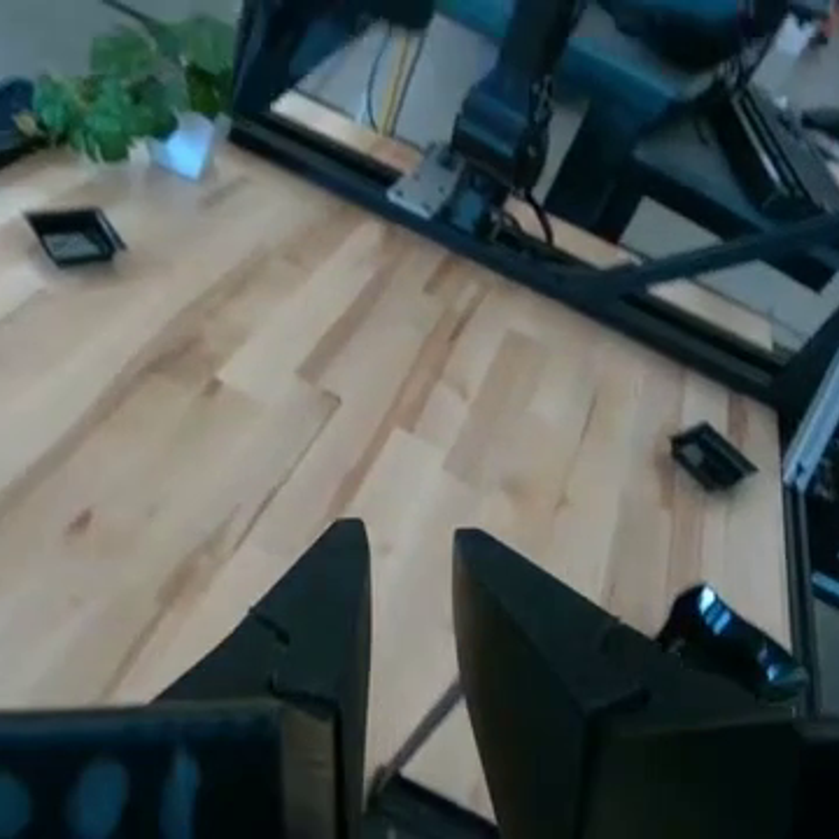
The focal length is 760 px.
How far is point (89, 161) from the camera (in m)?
0.692
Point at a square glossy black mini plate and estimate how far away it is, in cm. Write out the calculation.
Position in the image: (78, 234)
Endpoints: (40, 240), (117, 233)
Apparent span = √((117 - 40)² + (240 - 233)²) = 77 px
Physical span ≈ 5.9 cm
Depth = focal length × physical span / apparent span = 760 × 5.9 / 77 = 58.2 cm
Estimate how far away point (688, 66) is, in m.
1.012
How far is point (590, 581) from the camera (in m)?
0.515
